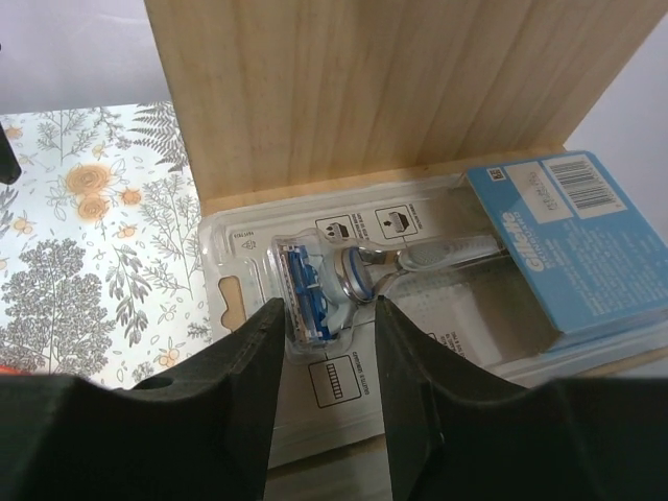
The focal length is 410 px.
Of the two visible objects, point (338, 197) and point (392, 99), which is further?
point (338, 197)

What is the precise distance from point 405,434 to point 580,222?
132 millimetres

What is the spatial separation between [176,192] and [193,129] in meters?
0.324

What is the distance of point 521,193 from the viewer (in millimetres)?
175

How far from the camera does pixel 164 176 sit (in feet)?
1.501

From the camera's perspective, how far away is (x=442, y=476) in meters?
0.065

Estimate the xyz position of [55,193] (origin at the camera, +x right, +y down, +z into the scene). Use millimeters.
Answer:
(-296, -65, 431)

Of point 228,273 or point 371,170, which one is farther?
point 371,170

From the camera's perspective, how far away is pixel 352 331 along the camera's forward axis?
154mm

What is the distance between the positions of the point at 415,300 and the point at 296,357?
53 mm

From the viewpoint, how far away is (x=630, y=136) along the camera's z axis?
0.358 meters

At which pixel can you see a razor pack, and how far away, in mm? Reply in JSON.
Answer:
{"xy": [419, 281], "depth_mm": 171}

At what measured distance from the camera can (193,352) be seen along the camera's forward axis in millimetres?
361

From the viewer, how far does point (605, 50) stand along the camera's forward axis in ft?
0.572

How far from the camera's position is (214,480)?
6.8 centimetres

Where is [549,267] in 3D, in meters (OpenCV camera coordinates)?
(0.083, 0.005, 0.157)

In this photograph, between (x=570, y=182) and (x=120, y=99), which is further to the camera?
(x=120, y=99)

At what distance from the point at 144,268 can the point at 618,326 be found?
38.0 cm
